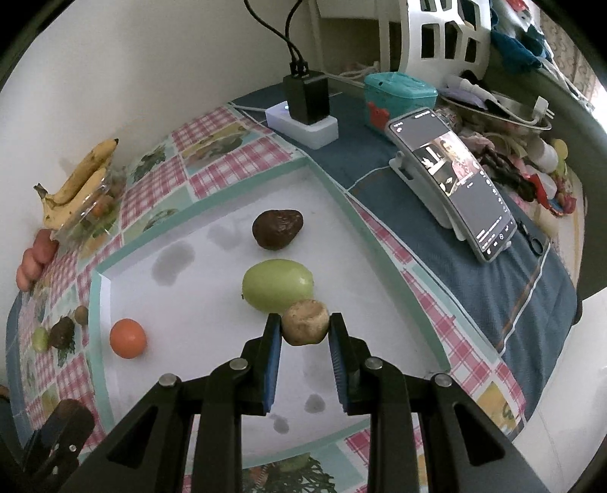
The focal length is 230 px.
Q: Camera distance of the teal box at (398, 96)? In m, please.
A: 0.204 meters
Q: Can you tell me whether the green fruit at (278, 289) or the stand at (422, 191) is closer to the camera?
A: the green fruit
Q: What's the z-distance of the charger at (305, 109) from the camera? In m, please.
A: 0.241 meters
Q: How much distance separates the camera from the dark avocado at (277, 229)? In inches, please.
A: 7.4 inches
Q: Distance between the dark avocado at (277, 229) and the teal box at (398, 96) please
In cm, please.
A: 21.1 centimeters
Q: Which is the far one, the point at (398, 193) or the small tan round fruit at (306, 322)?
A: the point at (398, 193)
